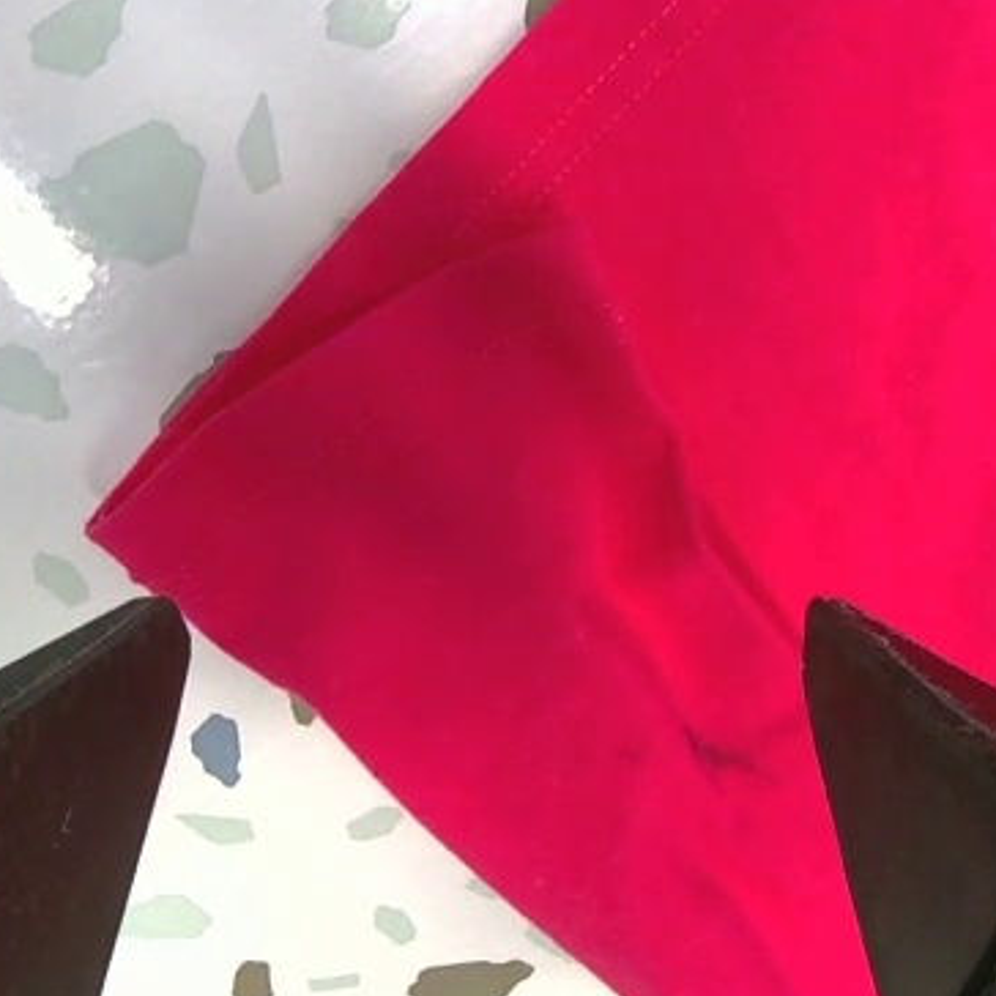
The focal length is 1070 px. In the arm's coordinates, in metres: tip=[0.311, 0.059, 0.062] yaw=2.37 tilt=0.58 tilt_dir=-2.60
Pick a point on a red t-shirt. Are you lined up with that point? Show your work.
Red t-shirt: pixel (559, 521)
Going straight down, the gripper lands at: (455, 500)
Offset right in the image ≈ 0.020 m
Offset up in the image ≈ -0.005 m
Image right, in the arm's axes = (cos(yaw), sin(yaw)) = (cos(2.37), sin(2.37)) = (-0.717, 0.697)
Image up, in the arm's axes = (-sin(yaw), cos(yaw)) = (-0.697, -0.717)
Move = offset right * image right + offset up * image up = 0.020 * (-0.717, 0.697) + (-0.005) * (-0.697, -0.717) = (-0.011, 0.018) m
Goal = tip + move = (0.311, 0.059) + (-0.011, 0.018) = (0.300, 0.077) m
Distance to move = sqrt((-0.011)^2 + 0.018^2) = 0.021 m
Lined up (within 0.02 m)? 0.021 >= 0.02, so no
